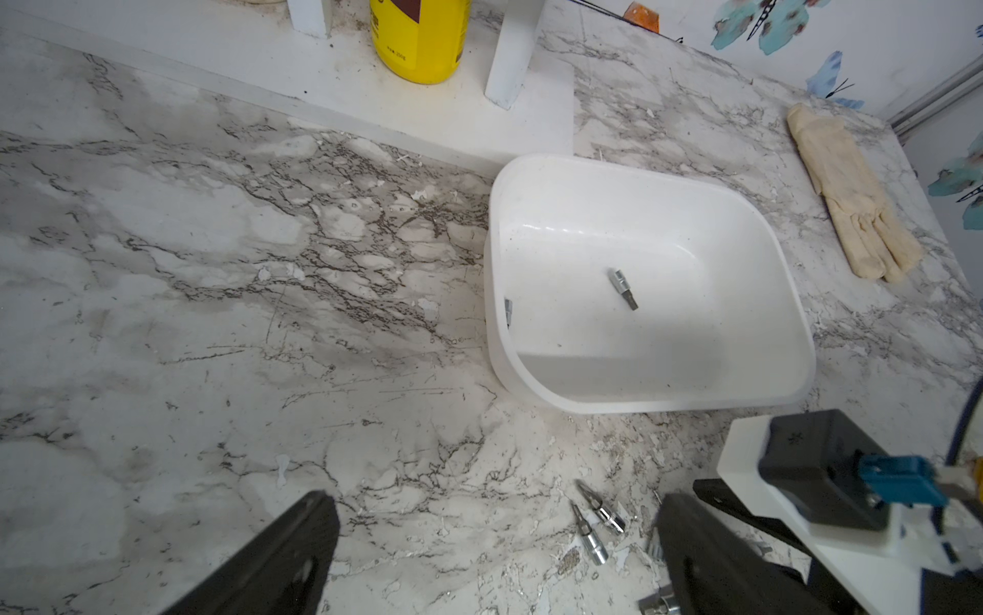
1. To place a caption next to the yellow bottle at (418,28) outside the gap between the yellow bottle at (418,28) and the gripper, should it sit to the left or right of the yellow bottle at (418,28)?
left
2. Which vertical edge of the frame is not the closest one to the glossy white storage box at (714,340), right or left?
left
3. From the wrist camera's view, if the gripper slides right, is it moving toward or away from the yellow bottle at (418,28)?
away from
